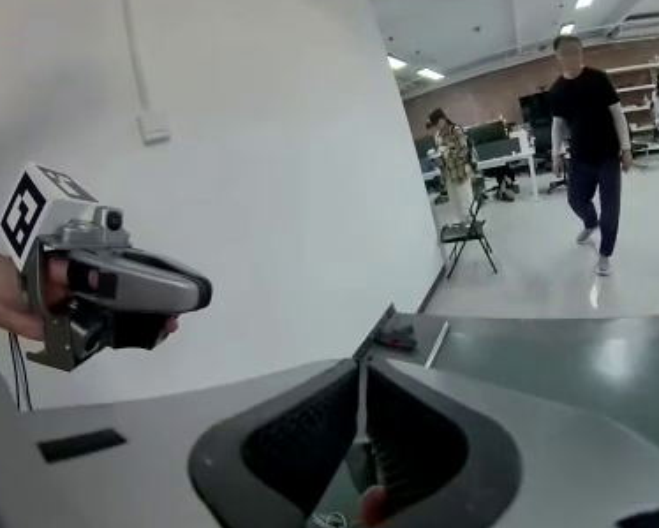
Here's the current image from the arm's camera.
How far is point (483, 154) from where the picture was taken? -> 3.36 m
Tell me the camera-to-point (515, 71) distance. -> 3.54 m
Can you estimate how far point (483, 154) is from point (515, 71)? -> 2.38 m
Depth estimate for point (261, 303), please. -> 1.03 m
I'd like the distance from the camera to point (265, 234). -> 1.05 m
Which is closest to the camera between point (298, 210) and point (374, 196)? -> point (298, 210)
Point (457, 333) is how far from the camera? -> 1.36 m
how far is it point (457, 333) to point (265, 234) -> 1.13 m
